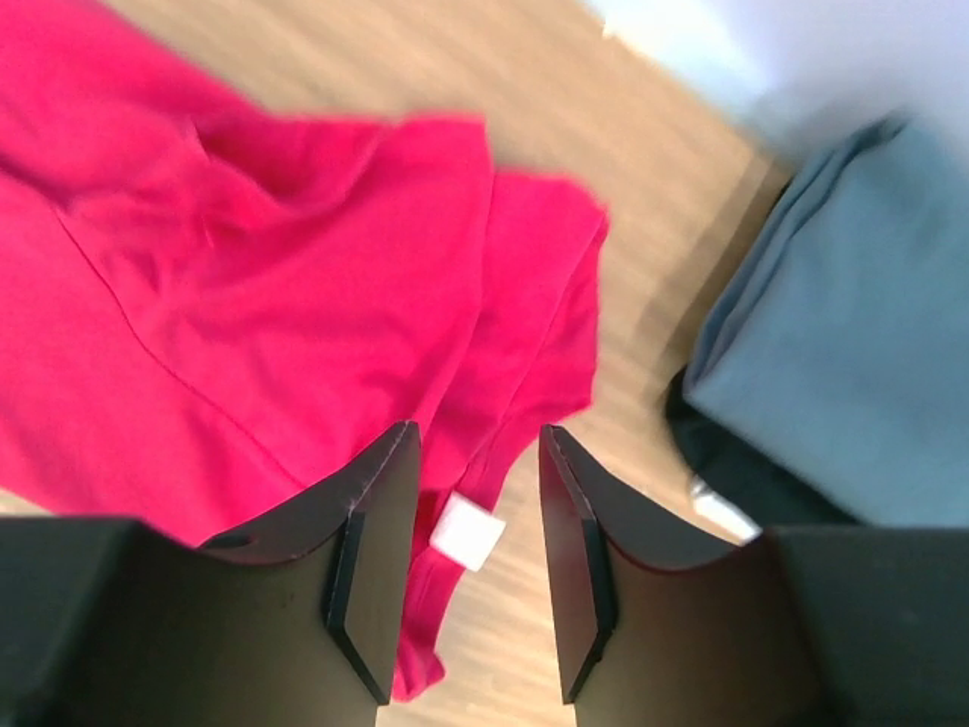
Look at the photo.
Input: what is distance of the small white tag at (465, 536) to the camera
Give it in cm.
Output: 27.6 cm.
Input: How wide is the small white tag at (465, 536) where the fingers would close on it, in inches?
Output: 1.1 in.
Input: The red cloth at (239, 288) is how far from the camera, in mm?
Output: 258 mm.
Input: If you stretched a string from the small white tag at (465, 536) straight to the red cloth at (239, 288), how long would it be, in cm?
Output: 15.1 cm.
